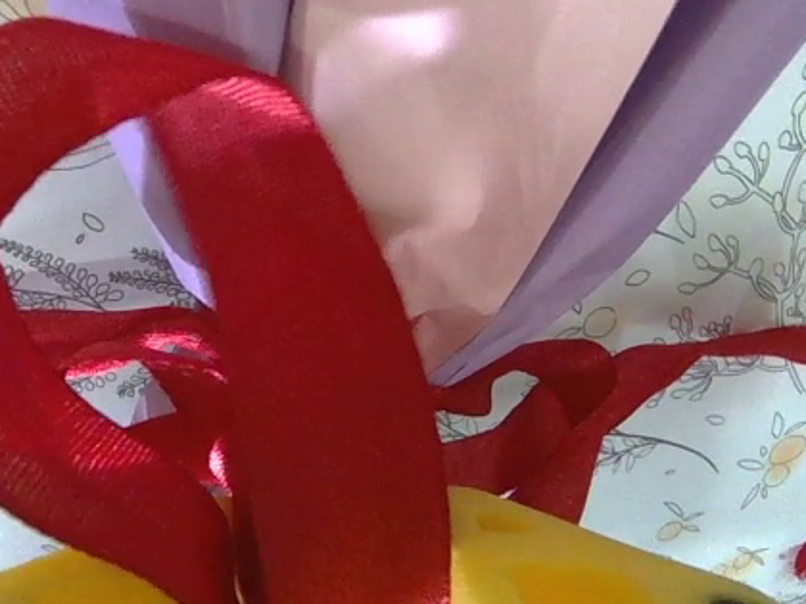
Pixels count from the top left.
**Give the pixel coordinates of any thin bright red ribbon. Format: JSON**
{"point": [275, 428]}

